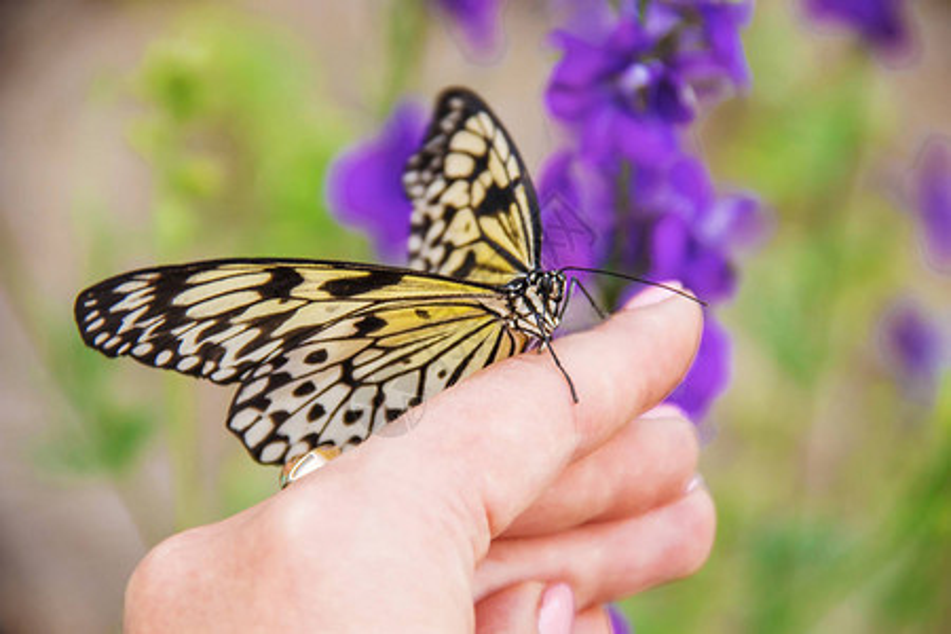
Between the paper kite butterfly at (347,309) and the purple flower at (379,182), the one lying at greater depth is the purple flower.
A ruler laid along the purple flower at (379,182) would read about 3.3 cm.
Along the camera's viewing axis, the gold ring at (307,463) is 26.3 cm out.
